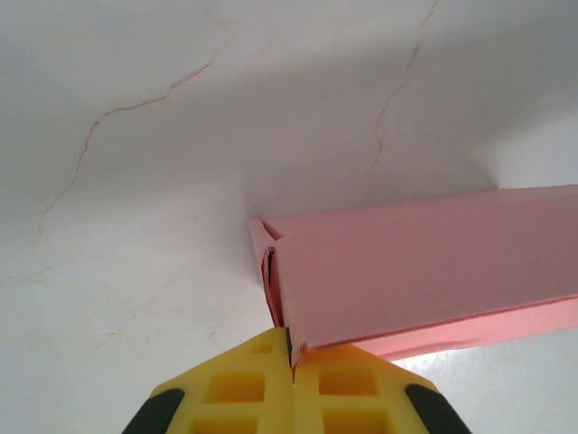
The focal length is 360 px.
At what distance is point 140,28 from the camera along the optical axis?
7.45 inches

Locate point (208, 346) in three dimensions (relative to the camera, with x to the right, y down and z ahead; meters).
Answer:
(-0.045, 0.071, 0.194)

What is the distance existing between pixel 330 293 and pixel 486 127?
0.622 ft

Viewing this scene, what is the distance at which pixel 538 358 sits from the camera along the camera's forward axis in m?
0.224

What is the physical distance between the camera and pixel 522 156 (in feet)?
0.731

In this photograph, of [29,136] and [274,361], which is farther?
[29,136]

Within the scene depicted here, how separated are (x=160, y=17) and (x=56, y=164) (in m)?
0.096

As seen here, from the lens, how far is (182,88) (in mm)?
192

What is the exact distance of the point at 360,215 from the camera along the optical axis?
0.198m

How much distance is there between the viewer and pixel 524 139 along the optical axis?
0.223 metres

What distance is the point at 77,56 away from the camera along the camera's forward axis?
0.606 feet

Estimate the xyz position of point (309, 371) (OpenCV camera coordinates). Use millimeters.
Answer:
(4, 30, 70)

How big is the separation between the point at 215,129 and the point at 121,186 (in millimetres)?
58

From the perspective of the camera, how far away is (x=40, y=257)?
0.182m

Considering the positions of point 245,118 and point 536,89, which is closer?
point 245,118

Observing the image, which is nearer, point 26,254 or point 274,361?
point 274,361

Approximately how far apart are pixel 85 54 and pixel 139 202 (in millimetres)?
83
